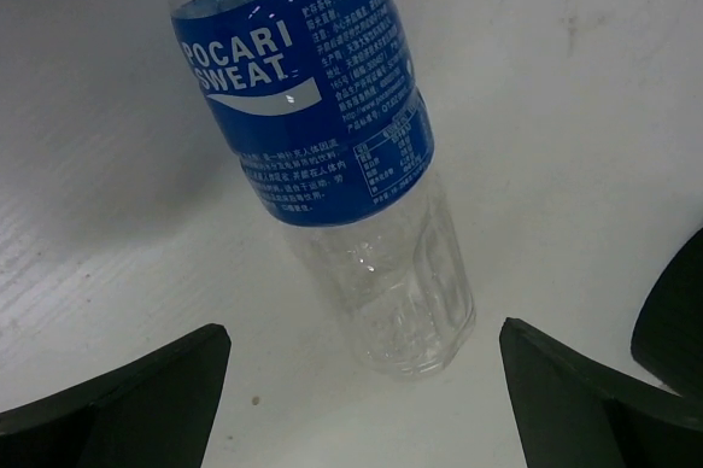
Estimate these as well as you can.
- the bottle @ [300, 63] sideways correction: left 1.4 cm
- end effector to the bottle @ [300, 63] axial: 3.5 cm
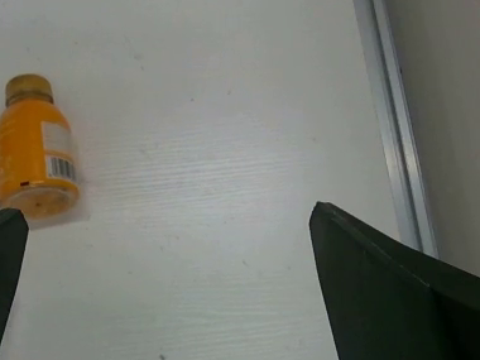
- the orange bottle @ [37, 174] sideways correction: left 10.1 cm
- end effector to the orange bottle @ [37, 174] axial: 14.1 cm
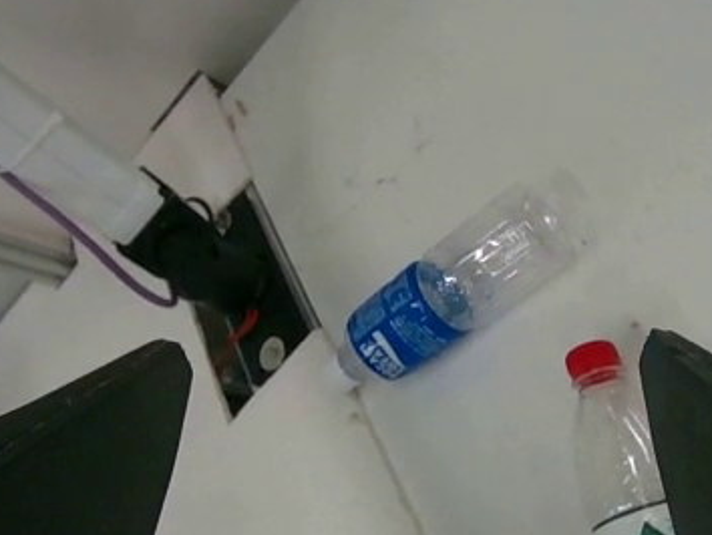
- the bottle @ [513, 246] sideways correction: right 5.9 cm
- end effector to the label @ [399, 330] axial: 22.6 cm
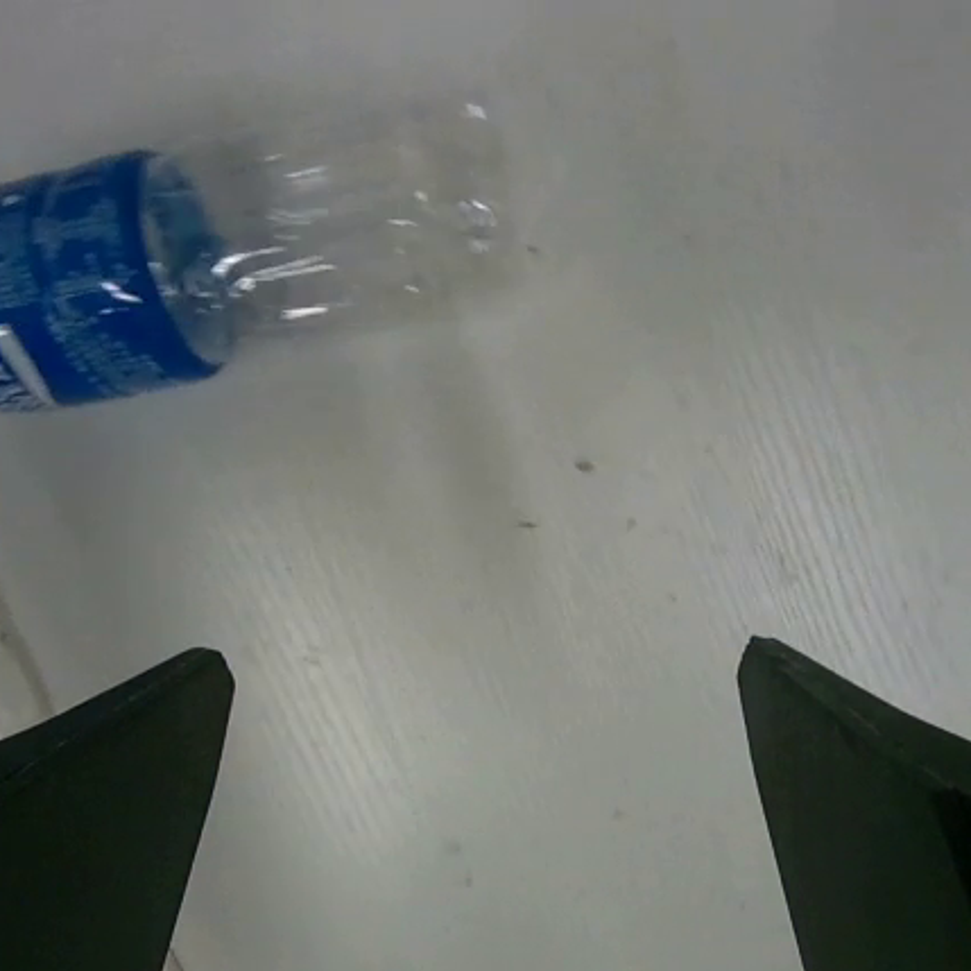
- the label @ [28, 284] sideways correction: left 11.9 cm
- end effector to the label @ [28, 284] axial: 11.9 cm
